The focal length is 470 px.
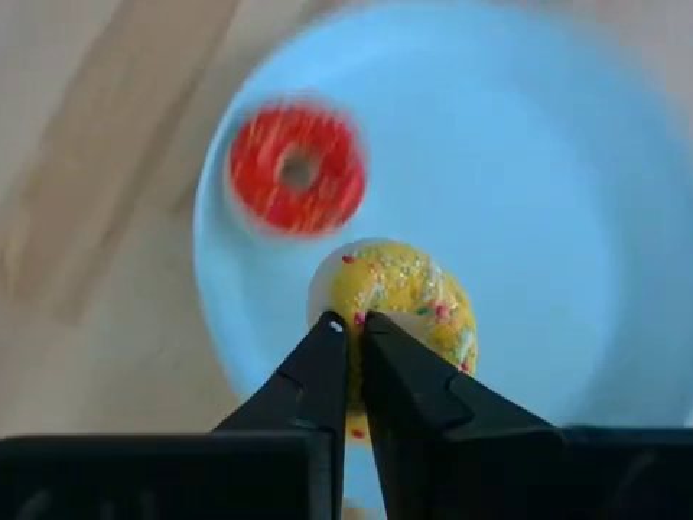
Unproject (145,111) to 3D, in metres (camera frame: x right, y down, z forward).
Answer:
(-0.074, -0.054, 0.168)

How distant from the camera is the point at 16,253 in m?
0.150

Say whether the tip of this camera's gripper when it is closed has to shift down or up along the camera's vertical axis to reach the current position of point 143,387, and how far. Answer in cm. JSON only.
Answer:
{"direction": "down", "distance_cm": 2.4}

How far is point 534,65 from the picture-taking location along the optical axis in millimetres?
190

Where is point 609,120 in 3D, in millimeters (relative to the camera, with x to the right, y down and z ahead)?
(104, -55, 193)

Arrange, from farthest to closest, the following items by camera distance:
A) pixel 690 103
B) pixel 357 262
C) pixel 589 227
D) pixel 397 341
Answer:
pixel 690 103 → pixel 589 227 → pixel 357 262 → pixel 397 341

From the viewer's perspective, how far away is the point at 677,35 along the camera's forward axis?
22.0cm

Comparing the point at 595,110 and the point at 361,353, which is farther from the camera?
the point at 595,110

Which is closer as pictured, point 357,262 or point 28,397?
point 357,262

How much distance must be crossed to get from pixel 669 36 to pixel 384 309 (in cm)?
20.8

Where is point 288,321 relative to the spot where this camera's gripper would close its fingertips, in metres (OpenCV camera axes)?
(-0.023, 0.002, 0.048)

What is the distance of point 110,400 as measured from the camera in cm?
14.7

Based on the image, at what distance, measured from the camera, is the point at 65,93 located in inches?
6.43

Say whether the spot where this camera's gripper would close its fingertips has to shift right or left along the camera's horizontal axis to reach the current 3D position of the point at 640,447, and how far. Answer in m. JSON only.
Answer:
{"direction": "right", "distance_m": 0.019}

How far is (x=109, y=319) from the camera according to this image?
5.96 inches

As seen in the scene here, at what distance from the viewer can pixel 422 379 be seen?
7.3 cm

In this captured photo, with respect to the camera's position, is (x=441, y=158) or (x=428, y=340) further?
(x=441, y=158)

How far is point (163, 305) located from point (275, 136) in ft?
0.224

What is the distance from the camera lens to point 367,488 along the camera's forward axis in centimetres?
14.0

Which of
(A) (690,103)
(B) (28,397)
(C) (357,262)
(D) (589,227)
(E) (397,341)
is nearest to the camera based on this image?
(E) (397,341)

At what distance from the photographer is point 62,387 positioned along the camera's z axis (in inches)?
5.70

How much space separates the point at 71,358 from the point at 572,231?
0.186 metres

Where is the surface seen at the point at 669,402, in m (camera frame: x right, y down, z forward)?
(0.109, 0.048, 0.166)

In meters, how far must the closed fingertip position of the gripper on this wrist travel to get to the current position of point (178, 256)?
0.082

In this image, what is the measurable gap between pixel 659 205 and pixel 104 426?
21.6 cm

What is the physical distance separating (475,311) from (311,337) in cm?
9.8

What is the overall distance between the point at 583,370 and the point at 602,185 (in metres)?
0.073
